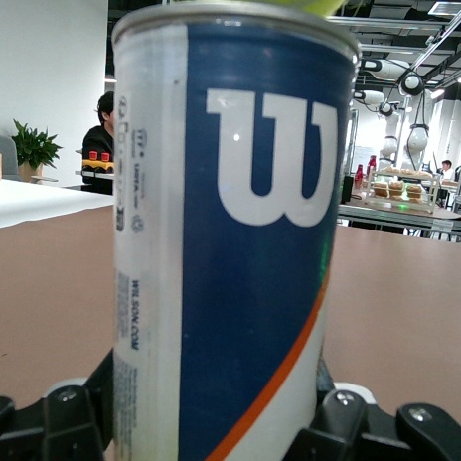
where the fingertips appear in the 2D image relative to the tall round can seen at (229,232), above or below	below
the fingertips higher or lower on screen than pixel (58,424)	higher
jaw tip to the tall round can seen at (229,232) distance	103mm
